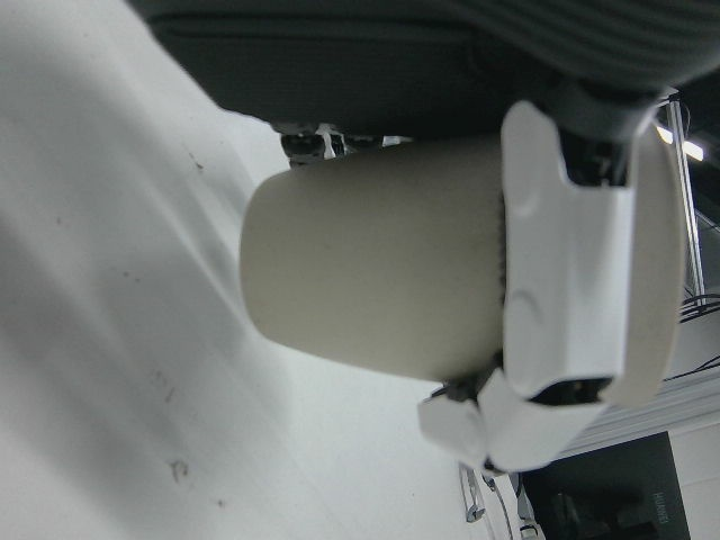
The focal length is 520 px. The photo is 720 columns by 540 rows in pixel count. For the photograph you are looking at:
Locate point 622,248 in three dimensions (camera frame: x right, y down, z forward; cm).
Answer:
(4.1, -0.3, 8.1)

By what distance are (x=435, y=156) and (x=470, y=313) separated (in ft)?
0.116

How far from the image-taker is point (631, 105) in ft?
0.223

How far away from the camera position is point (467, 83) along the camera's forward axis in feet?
0.263

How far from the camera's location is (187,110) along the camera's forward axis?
0.835ft

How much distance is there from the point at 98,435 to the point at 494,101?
0.415 ft

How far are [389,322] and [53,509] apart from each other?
8.7cm

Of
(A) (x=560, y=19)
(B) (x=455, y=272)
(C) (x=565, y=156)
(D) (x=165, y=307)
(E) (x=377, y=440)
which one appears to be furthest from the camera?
(E) (x=377, y=440)

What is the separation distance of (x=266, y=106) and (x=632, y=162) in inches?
2.33

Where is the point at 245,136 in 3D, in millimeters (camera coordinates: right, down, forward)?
(-71, -80, 319)

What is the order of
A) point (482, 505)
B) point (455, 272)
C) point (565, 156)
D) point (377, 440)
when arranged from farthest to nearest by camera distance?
point (482, 505) → point (377, 440) → point (455, 272) → point (565, 156)

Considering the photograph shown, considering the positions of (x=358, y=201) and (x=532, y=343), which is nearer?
(x=532, y=343)

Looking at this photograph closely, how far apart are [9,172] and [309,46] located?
0.108 meters

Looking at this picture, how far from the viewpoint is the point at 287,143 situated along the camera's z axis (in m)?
0.156

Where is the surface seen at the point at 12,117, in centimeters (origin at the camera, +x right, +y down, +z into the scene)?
(-9.9, -4.2, 14.6)

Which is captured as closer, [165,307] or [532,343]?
[532,343]

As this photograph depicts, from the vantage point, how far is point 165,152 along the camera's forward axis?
0.724 ft

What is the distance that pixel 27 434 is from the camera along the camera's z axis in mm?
118

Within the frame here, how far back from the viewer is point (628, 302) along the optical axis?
0.310 feet

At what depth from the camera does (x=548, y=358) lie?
0.087 meters

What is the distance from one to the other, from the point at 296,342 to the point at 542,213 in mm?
79

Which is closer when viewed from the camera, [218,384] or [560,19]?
[560,19]

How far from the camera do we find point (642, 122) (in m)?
0.071
